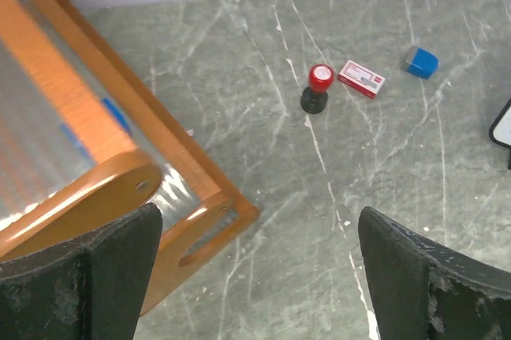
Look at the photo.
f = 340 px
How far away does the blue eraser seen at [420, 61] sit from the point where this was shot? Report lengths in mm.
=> In camera coordinates, the blue eraser seen at [420, 61] has a depth of 561 millimeters.
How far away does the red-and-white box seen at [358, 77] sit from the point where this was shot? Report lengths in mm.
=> In camera coordinates, the red-and-white box seen at [358, 77] has a depth of 545 millimeters.
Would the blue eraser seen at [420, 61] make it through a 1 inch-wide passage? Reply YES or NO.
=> NO
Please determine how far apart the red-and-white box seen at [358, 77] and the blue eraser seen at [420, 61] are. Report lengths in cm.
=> The direct distance between the red-and-white box seen at [358, 77] and the blue eraser seen at [420, 61] works out to 11.3 centimeters.
